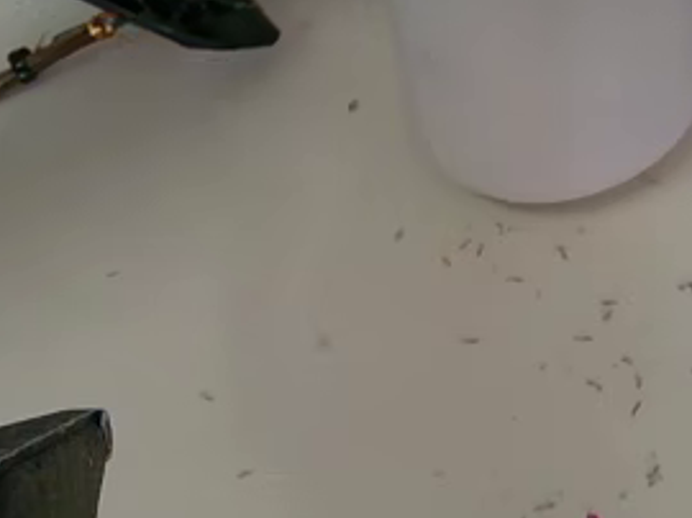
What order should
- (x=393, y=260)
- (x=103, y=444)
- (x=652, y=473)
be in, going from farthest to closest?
(x=393, y=260), (x=652, y=473), (x=103, y=444)

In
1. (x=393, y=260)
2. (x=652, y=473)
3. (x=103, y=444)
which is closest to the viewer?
(x=103, y=444)

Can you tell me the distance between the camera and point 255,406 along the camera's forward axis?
266 mm

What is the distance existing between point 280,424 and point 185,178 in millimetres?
98

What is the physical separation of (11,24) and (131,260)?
0.479 ft

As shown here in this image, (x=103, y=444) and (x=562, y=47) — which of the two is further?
(x=562, y=47)

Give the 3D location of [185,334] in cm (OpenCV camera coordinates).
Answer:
(-4.5, 2.2, 28.5)

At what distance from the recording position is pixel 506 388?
25.1 centimetres

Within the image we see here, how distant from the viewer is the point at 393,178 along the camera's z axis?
302 millimetres

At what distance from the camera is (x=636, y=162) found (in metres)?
0.270

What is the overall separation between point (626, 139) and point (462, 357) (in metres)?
0.070

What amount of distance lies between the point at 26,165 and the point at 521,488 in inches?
8.10

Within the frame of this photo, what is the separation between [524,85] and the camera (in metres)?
0.251

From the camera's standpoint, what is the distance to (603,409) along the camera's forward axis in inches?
9.53

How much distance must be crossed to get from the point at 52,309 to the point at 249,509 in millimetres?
97

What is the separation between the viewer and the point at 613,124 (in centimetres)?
25.9

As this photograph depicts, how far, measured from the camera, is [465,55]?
0.251 m

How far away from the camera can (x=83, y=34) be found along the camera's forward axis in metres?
0.370

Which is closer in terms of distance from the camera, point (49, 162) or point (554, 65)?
point (554, 65)

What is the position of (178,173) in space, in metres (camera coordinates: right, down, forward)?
(-0.053, -0.027, 0.324)

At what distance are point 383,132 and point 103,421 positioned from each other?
21.9 cm

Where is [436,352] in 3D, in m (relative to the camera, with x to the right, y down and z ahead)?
(0.023, 0.024, 0.263)

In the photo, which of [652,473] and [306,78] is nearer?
[652,473]
